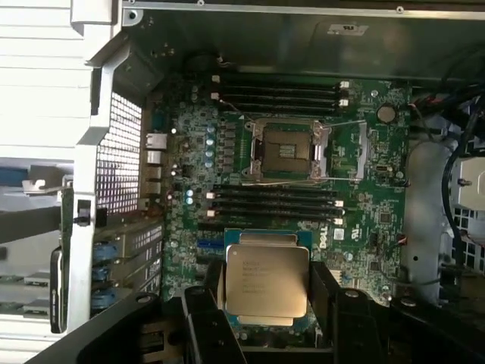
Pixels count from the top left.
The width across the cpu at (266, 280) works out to 1.5 in.
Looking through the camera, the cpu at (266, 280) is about 5.6 in away.
